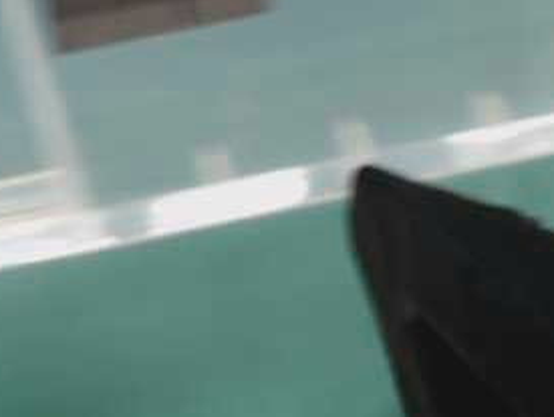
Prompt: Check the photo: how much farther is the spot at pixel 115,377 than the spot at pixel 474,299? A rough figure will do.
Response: 15 inches

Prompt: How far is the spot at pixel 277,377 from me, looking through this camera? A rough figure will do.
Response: 21 inches

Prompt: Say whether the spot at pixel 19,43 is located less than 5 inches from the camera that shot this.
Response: nope

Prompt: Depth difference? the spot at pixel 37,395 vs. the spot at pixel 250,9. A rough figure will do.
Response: 8 inches

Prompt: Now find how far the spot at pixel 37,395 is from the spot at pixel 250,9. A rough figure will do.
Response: 10 inches

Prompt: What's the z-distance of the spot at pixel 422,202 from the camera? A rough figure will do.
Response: 6 inches

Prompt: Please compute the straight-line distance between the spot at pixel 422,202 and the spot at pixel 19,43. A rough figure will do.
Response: 7 inches

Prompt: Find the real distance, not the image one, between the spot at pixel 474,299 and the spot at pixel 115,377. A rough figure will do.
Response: 16 inches

